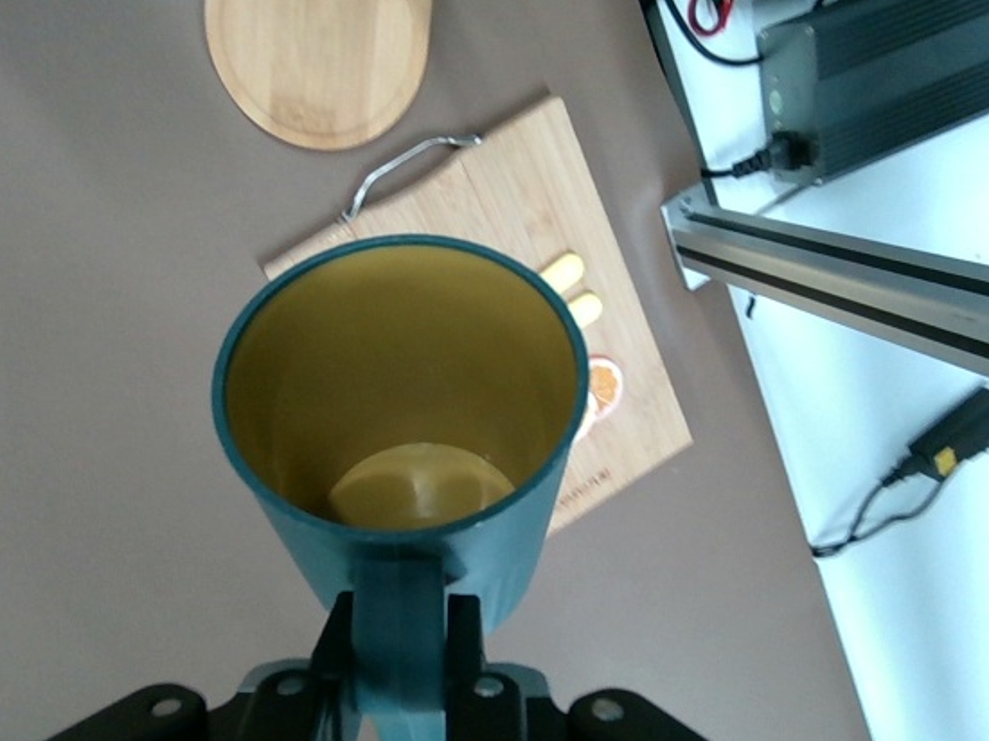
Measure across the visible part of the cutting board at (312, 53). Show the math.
Real span ≈ 13.5 cm
Opposite edges: (211, 53), (427, 53)
Apparent span = 427 − 211 = 216 px
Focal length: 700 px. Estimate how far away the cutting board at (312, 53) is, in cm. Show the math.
Depth = focal length × real span ÷ apparent span = 700 × 13.5 ÷ 216 = 43.8 cm
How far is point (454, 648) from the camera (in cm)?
13.4
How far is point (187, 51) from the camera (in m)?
0.421
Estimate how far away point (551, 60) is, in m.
0.488
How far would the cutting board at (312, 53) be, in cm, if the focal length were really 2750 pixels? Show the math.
Depth = focal length × real span ÷ apparent span = 2750 × 13.5 ÷ 216 = 171.9 cm
